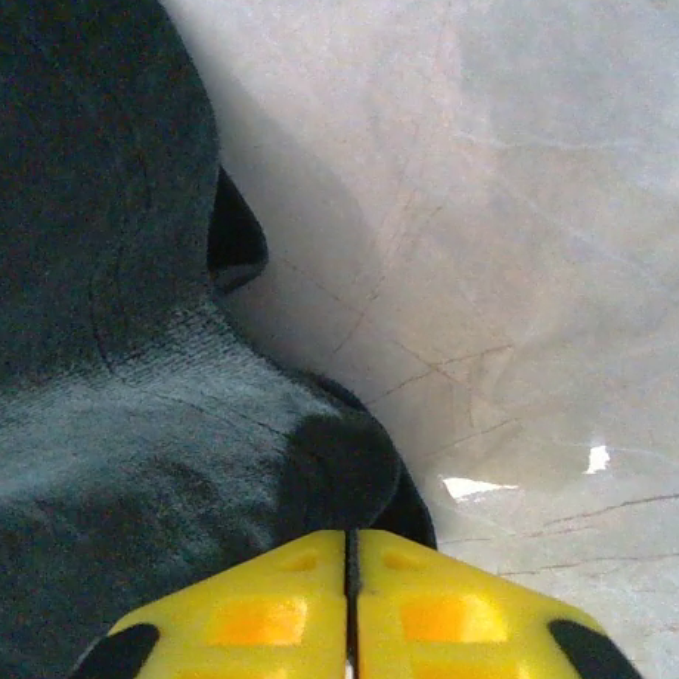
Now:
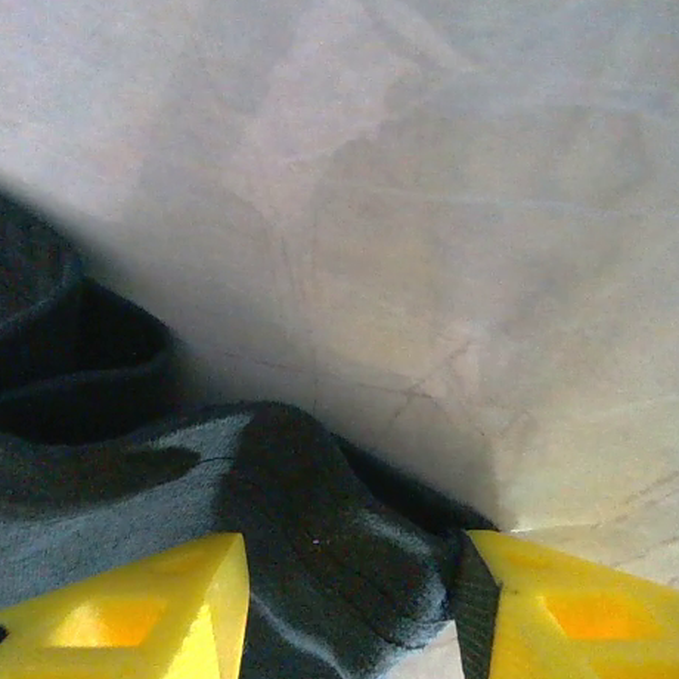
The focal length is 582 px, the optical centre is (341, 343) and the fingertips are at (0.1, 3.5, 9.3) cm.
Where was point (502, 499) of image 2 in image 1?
[451, 484]
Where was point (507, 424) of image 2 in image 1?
[496, 424]
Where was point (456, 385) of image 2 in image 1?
[476, 376]
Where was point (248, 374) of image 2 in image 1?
[300, 291]
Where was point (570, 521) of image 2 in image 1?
[495, 524]
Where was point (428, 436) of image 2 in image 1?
[425, 408]
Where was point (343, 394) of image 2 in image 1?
[374, 345]
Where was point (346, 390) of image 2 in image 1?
[379, 341]
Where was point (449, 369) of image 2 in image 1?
[479, 360]
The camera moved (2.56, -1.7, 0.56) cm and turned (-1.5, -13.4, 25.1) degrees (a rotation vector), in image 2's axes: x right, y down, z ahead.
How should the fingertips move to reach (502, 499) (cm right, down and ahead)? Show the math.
Same point in image 1: (451, 484)
Lens distortion: small
Corrected for the turn = (451, 484) rotated by (1.5, 13.4, -25.1) degrees = (648, 384)
Disparity in x = 648 − 502 = 146 px
Pixels from centre = 648 − 341 = 307 px
Depth = (focal length × move right − pixels from centre × move ahead) / disparity = (582 × 2.56 − 307 × 0.56) / 146 = (1489.92 − 171.92) / 146 = 1318 / 146 = 9.0 cm
Right of the camera = (x − centre x) × depth / focal length = (502 − 341) × 9.0 / 582 = 2.5 cm
Down from the camera = (y − centre y) × depth / focal length = (499 − 343) × 9.0 / 582 = 2.4 cm
Offset = (right, down, depth) − fingertips = (2.5, 2.4, 9.0) − (0.1, 3.5, 9.3) = (2.4, -1.1, -0.3) cm
Is that point where the fingertips would close? maybe
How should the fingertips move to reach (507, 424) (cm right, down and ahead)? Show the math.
Same point in image 1: (496, 424)
Lens distortion: small
Corrected for the turn = (496, 424) rotated by (1.5, 13.4, -25.1) degrees = (669, 304)
Disparity in x = 669 − 507 = 162 px
Pixels from centre = 669 − 341 = 328 px
Depth = (focal length × move right − pixels from centre × move ahead) / disparity = (582 × 2.56 − 328 × 0.56) / 162 = (1489.92 − 183.68) / 162 = 1306.24 / 162 = 8.1 cm
Right of the camera = (x − centre x) × depth / focal length = (507 − 341) × 8.1 / 582 = 2.3 cm
Down from the camera = (y − centre y) × depth / focal length = (424 − 343) × 8.1 / 582 = 1.1 cm
Offset = (right, down, depth) − fingertips = (2.3, 1.1, 8.1) − (0.1, 3.5, 9.3) = (2.2, -2.4, -1.2) cm
Is that point where the fingertips would close? no
